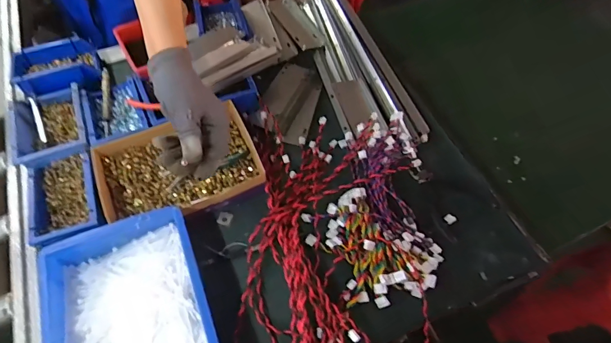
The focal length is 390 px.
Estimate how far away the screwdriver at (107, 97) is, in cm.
73.7
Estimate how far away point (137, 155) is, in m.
0.639
